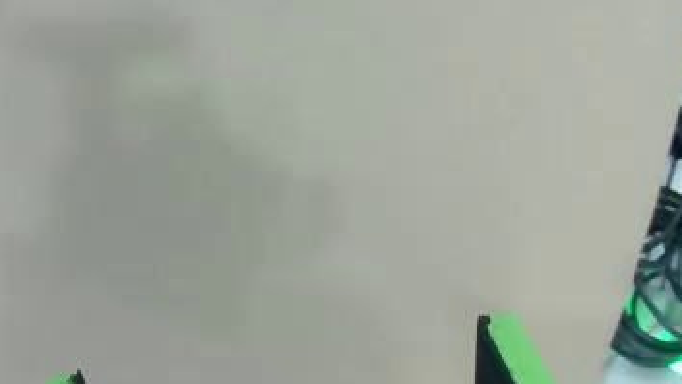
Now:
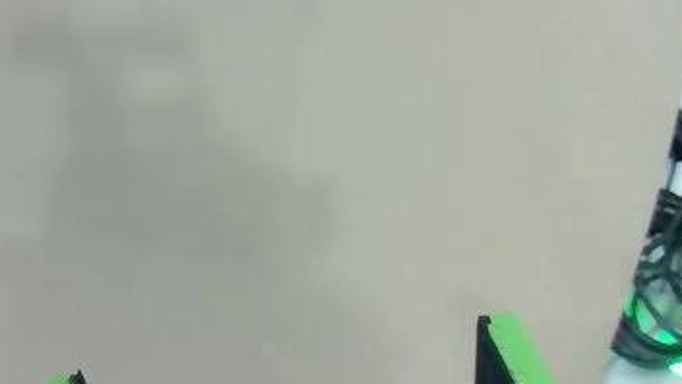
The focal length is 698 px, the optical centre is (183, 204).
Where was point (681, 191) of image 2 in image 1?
[681, 188]
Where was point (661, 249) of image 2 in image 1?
[661, 247]
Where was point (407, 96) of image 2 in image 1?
[407, 92]
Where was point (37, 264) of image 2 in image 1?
[34, 262]
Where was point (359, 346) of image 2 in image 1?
[358, 344]
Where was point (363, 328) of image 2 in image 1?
[362, 327]
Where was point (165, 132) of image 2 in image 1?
[162, 129]
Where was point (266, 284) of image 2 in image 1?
[264, 282]
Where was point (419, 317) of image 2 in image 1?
[418, 315]
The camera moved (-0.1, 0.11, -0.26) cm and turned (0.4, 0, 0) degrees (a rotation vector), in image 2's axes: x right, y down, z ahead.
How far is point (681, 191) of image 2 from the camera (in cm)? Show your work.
Same point in image 1: (681, 188)
Lens distortion: too large to triangulate
Depth ≈ 44.7 cm
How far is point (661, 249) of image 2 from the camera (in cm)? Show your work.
Same point in image 1: (661, 247)
Lens distortion: too large to triangulate
Depth ≈ 44.0 cm
